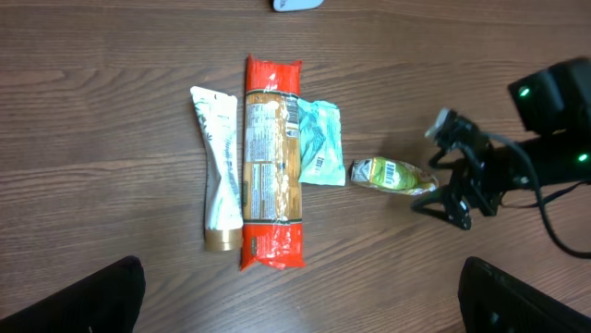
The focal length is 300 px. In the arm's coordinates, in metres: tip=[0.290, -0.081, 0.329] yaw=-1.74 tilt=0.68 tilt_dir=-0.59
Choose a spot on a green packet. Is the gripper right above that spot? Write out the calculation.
Green packet: at (386, 175)
Where the gripper would land: (220, 228)
Gap right in the picture ≈ 0.234 m
Gap up in the picture ≈ 0.078 m
Picture right, in the arm's axes = (cos(yaw), sin(yaw)) = (cos(-1.74), sin(-1.74)) = (-0.168, -0.986)
Picture up, in the arm's axes = (-sin(yaw), cos(yaw)) = (0.986, -0.168)
Move = gap right × picture right + gap up × picture up = 0.234 × (-0.168, -0.986) + 0.078 × (0.986, -0.168) = (0.038, -0.244) m
Goal = tip + move = (0.290, -0.081) + (0.038, -0.244) = (0.328, -0.325) m
Length of the move = √(0.038² + (-0.244)²) = 0.247 m
Lined up (within 0.02 m)? 0.247 ≥ 0.02, so no
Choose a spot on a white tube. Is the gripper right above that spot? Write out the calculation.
White tube: at (216, 105)
Where the gripper would land: (220, 228)
Gap right in the picture ≈ -0.013 m
Gap up in the picture ≈ 0.159 m
Picture right, in the arm's axes = (cos(yaw), sin(yaw)) = (cos(-1.74), sin(-1.74)) = (-0.168, -0.986)
Picture up, in the arm's axes = (-sin(yaw), cos(yaw)) = (0.986, -0.168)
Move = gap right × picture right + gap up × picture up = -0.013 × (-0.168, -0.986) + 0.159 × (0.986, -0.168) = (0.159, -0.014) m
Goal = tip + move = (0.290, -0.081) + (0.159, -0.014) = (0.449, -0.095) m
Length of the move = √(0.159² + (-0.014)²) = 0.160 m
Lined up (within 0.02 m)? 0.160 ≥ 0.02, so no
